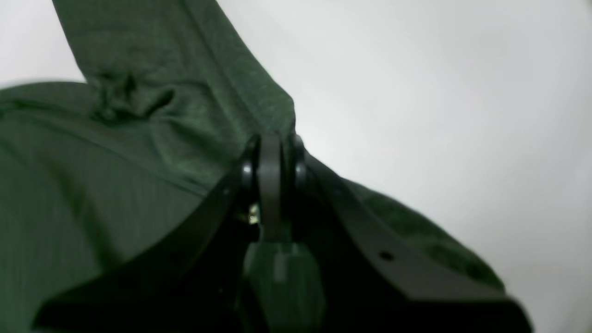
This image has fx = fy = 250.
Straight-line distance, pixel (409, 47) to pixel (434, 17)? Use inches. 1.2in
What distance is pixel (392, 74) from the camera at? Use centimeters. 17.2cm
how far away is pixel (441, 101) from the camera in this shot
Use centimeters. 16.8cm
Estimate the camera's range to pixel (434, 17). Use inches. 7.1in
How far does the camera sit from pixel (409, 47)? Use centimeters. 17.6cm
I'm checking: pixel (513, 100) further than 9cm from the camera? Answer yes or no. yes
